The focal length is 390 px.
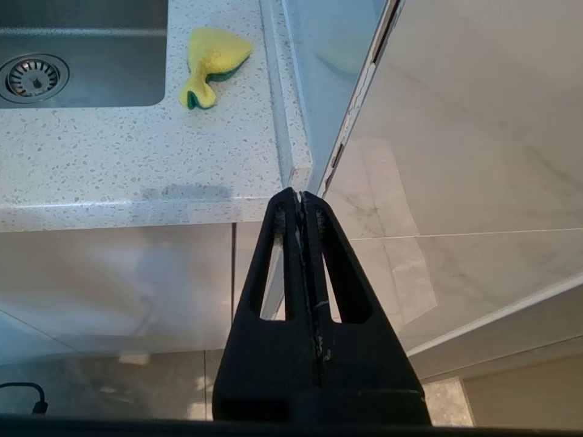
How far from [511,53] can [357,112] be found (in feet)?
0.239

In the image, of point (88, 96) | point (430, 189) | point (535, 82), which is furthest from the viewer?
point (88, 96)

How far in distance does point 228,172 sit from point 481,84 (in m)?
0.179

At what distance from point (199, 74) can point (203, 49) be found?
0.096 feet

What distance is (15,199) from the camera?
262mm

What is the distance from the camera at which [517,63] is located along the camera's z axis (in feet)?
0.624

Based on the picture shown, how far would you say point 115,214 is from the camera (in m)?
0.277

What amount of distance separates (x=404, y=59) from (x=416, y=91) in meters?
0.023

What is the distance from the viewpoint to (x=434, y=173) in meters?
0.266

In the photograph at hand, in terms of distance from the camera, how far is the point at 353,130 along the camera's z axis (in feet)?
0.729

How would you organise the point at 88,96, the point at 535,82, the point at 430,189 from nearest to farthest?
the point at 535,82 → the point at 430,189 → the point at 88,96

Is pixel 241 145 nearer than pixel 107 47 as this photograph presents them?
Yes

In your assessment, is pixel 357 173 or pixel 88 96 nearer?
pixel 357 173

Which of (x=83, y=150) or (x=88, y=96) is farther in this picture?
(x=88, y=96)

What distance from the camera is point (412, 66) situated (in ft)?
0.613

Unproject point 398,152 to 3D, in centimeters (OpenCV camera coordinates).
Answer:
(6.5, -4.1, 24.2)

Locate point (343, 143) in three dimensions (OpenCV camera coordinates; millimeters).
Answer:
(30, -44, 232)

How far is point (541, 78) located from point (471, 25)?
57 millimetres

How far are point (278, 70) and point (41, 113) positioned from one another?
0.658ft

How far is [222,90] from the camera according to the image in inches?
13.69

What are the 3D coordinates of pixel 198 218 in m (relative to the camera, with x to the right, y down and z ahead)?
(-0.071, 0.000, 0.295)

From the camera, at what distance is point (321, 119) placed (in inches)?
10.26

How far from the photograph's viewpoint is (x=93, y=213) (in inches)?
10.76
